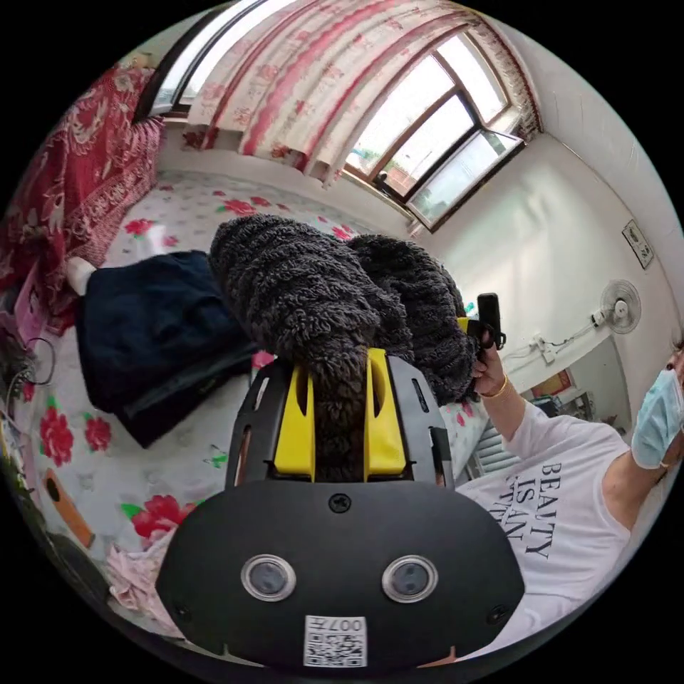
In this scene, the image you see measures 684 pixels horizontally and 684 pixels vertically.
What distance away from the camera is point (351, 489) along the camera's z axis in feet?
0.166

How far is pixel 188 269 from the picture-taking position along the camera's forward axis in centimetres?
26.0

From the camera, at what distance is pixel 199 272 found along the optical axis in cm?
27.1

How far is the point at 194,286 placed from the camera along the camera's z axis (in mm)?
261

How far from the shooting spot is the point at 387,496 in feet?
0.157

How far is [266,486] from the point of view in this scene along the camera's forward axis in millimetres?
49

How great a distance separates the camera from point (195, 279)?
0.866 feet

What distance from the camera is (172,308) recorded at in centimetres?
23.4

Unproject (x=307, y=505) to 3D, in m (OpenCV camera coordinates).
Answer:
(-0.011, 0.045, 0.046)

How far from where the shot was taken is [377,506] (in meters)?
0.046
